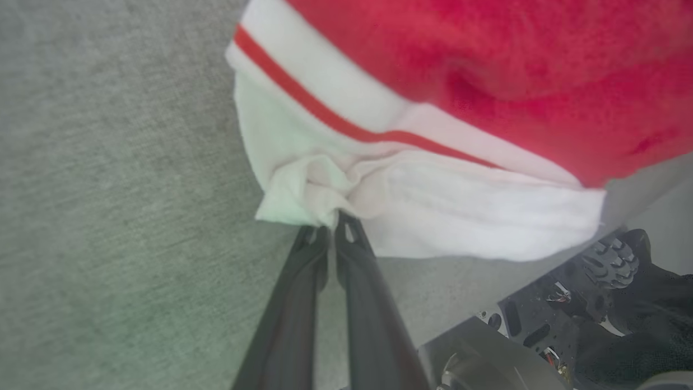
1. What distance is there between pixel (x=46, y=138) and pixel (x=82, y=32) in cm?
~2.9 centimetres
2. Find the depth of pixel (x=258, y=241). Give it in cm.
~9.1 centimetres
3. depth from camera for pixel (x=119, y=307)
Give it in cm.
~8.2 centimetres
